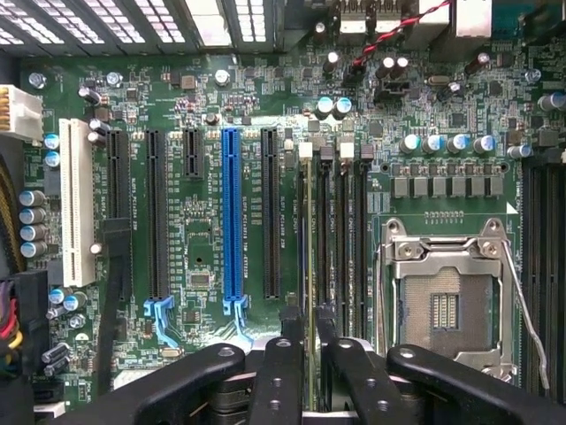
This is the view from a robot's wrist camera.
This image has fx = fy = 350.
How far off is the ram at 307,248 from whoever took this picture? Measure in cm. No need to be exact. Tell me briefly.
Close to 19 cm.
Please tell me the depth of pixel 475,173 as seen from the camera. Measure in cm. No need to be exact. Answer in a sentence.
It's roughly 19 cm from the lens.
If I'm looking through this camera, how far away is pixel 303,174? Measure in cm. No need to be exact. Tell me briefly.
Close to 18 cm.
Could you tell me how far apart pixel 372,286 and the ram at 307,248 really are? Measure in cm. No need to be exact. Tell me briefly.
~4 cm
What depth does the camera see pixel 290,87 at? Measure in cm. No need to be exact. Tell me briefly.
19 cm, roughly.
